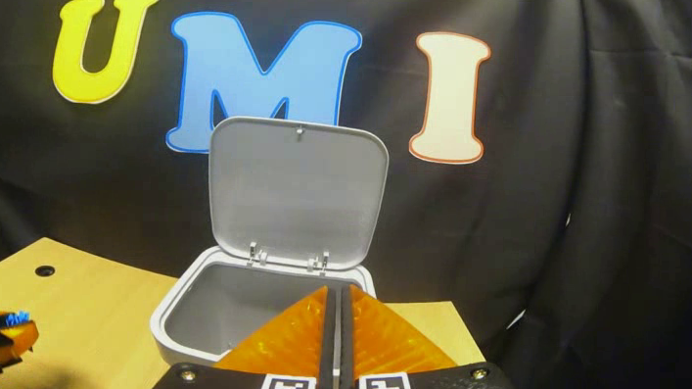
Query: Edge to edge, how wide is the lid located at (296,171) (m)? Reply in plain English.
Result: The span of the lid located at (296,171) from edge to edge is 0.189 m.
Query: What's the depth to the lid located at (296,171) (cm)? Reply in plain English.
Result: From the lens, the lid located at (296,171) is about 32.0 cm away.
